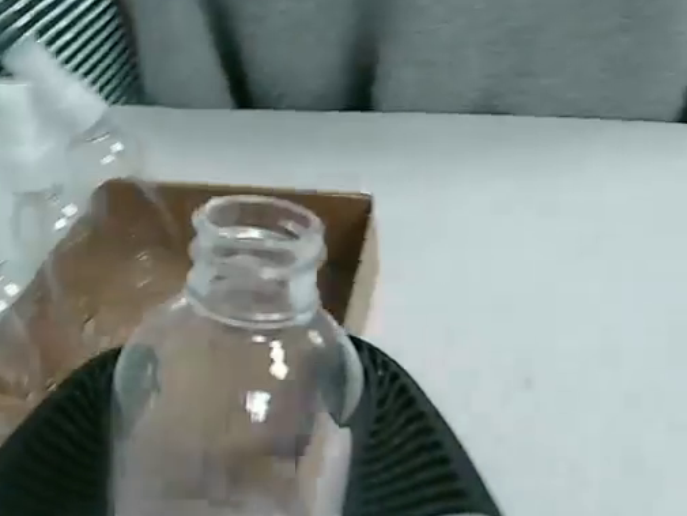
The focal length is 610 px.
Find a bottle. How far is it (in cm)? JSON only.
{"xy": [238, 383], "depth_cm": 10.8}
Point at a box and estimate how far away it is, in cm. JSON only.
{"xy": [90, 264], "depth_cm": 30.0}
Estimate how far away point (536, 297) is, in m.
0.311
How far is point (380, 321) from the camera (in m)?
0.313
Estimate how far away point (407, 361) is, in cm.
29.2
